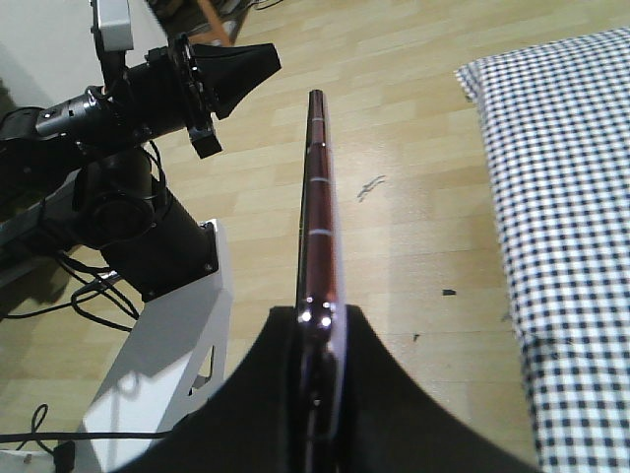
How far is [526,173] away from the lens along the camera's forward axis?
844 millimetres

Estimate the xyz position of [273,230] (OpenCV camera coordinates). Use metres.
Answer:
(-0.148, 0.029, 1.703)

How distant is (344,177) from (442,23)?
99.7cm

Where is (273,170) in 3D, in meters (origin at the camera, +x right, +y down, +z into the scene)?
(-0.167, -0.201, 1.921)

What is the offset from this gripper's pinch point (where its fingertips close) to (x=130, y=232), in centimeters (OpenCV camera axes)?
(-17.0, -2.1, 32.9)

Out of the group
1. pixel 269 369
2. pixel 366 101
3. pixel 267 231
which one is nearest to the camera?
pixel 269 369

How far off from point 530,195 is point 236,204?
1.242 metres

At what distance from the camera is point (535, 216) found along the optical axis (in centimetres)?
78.0

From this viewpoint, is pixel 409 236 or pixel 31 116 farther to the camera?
pixel 409 236

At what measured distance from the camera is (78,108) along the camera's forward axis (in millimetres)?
404

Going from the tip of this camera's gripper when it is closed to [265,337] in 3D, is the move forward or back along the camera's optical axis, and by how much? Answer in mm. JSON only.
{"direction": "back", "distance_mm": 23}

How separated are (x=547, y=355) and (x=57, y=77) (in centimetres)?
197.7

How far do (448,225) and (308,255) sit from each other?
54.52 inches

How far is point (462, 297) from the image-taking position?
4.208 ft

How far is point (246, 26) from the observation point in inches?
115.22

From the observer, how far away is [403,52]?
2.164 metres

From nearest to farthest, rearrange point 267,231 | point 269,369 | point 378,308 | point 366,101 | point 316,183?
point 269,369 → point 316,183 → point 378,308 → point 267,231 → point 366,101

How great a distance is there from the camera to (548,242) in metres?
0.741

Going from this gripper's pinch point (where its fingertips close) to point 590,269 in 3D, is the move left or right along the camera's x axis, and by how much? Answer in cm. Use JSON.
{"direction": "right", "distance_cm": 38.7}

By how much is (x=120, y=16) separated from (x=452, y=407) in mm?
1053

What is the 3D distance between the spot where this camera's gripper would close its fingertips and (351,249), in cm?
140.2

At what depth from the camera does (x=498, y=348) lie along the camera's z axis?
1.165 m

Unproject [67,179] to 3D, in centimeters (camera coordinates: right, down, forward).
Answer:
(-22.9, -3.9, 45.2)

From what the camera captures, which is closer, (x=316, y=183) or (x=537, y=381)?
(x=316, y=183)

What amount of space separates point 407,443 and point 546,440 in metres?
0.643

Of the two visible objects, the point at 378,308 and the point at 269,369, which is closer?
the point at 269,369

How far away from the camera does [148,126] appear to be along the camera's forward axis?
415mm
